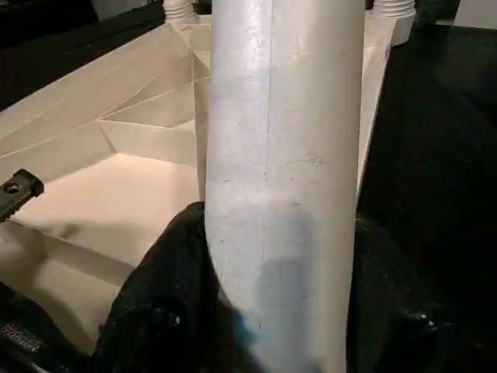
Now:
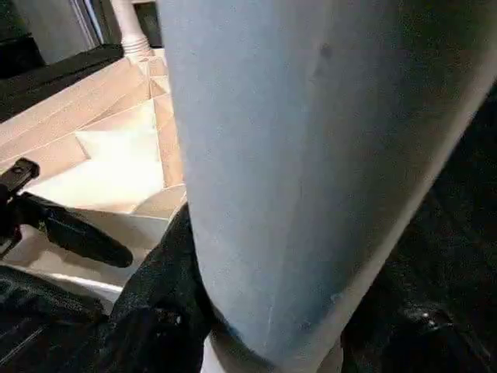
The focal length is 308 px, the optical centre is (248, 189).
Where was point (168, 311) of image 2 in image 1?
on the gripper
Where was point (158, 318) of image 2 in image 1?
on the gripper
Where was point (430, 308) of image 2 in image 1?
on the gripper
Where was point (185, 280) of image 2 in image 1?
on the gripper
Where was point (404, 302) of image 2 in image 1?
on the gripper
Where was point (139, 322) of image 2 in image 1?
on the gripper
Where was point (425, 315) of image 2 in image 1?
on the gripper
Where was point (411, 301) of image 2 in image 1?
on the gripper
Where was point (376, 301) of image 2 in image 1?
on the gripper
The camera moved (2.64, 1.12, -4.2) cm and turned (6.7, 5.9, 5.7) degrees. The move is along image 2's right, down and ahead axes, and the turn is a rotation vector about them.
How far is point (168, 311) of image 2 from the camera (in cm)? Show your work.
Same point in image 1: it moves with the camera, so can't triangulate
Depth by eye ~ 6.6 cm
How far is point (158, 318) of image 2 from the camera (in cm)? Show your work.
Same point in image 1: it moves with the camera, so can't triangulate
Depth by eye ~ 6.4 cm
